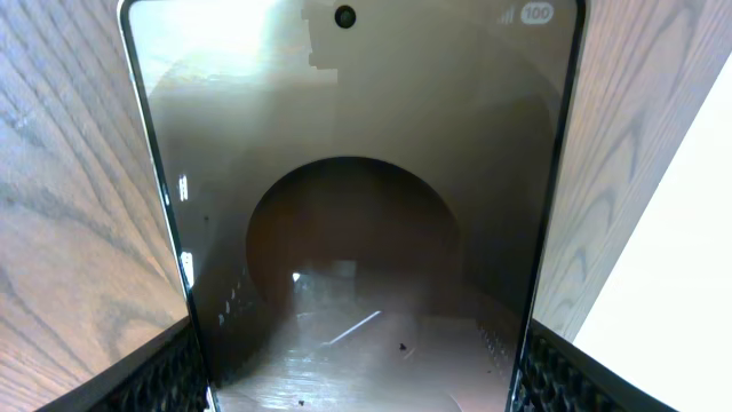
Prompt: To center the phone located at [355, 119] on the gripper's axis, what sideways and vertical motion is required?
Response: Left by 0.2 centimetres, up by 5.5 centimetres.

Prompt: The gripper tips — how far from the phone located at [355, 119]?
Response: 5.5 centimetres.

